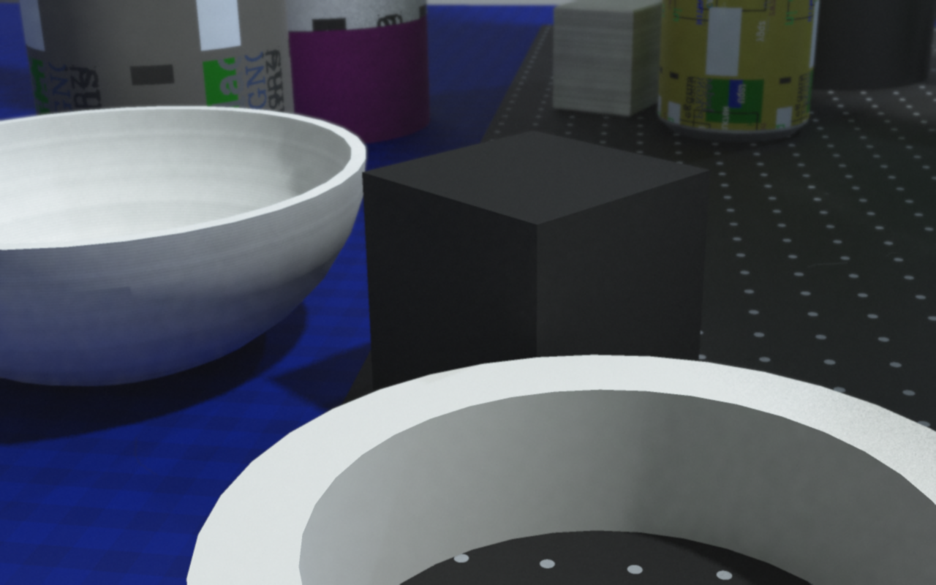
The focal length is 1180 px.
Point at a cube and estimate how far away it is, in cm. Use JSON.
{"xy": [531, 256], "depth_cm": 18.4}
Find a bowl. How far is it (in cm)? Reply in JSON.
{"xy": [170, 273], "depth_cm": 20.0}
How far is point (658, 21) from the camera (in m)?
0.450
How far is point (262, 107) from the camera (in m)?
0.328
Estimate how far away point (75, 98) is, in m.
0.313
